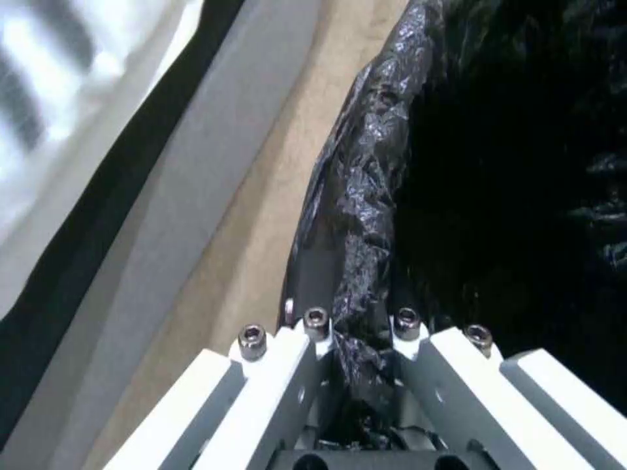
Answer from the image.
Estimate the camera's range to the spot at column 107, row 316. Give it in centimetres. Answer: Depth: 41.3 cm.
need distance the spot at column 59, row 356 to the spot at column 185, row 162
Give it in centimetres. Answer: approx 23.7 cm
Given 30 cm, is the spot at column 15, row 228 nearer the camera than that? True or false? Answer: True.
